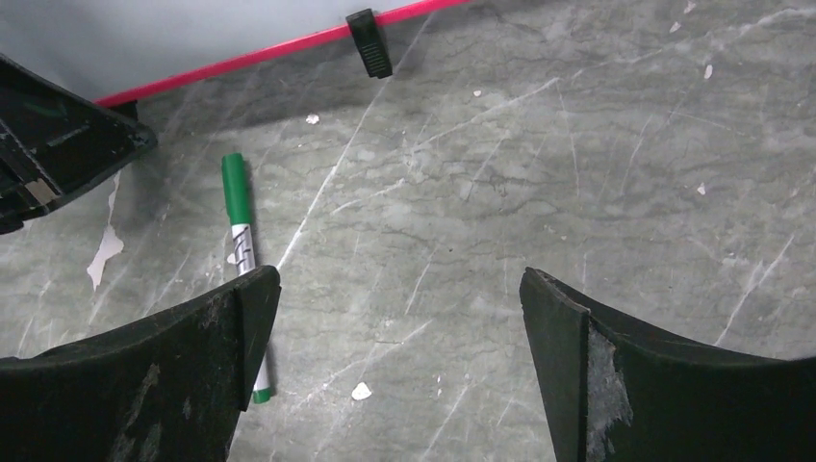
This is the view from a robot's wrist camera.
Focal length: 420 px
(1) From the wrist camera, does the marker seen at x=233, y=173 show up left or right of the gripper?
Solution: left
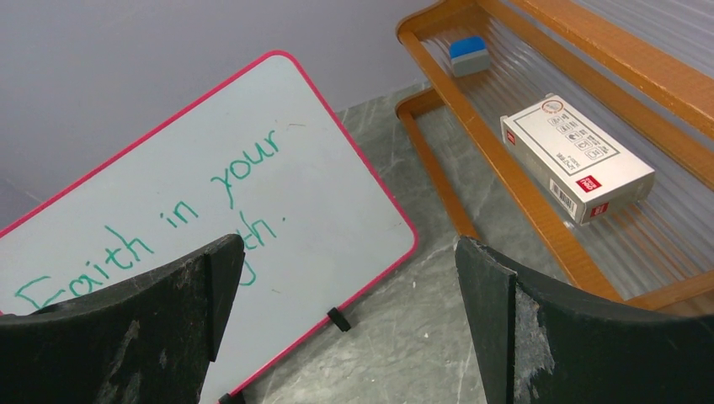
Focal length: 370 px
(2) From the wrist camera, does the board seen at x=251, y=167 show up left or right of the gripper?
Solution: left
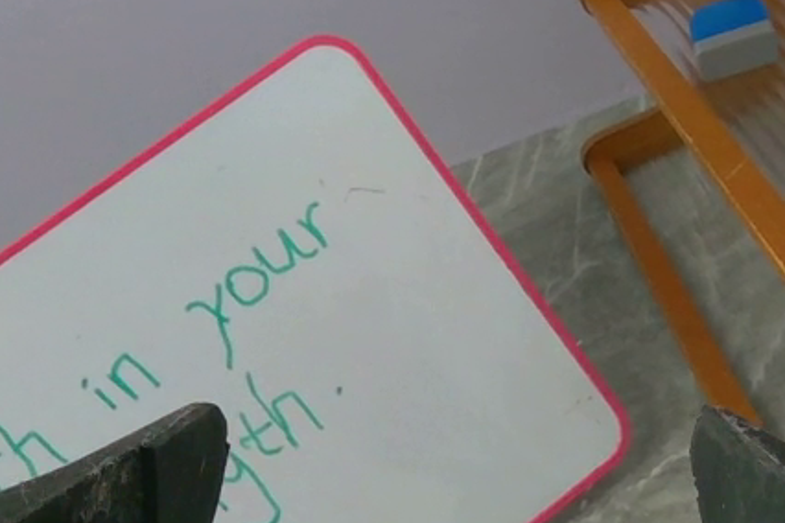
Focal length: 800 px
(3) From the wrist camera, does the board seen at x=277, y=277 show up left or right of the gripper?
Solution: left
